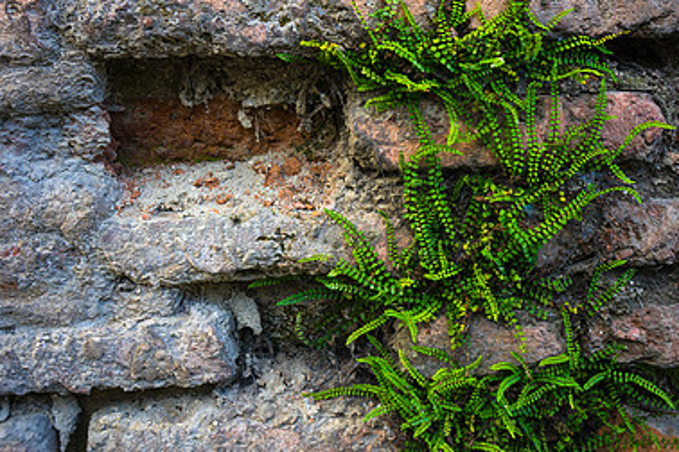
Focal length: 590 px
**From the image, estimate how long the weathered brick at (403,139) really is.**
25.6 centimetres

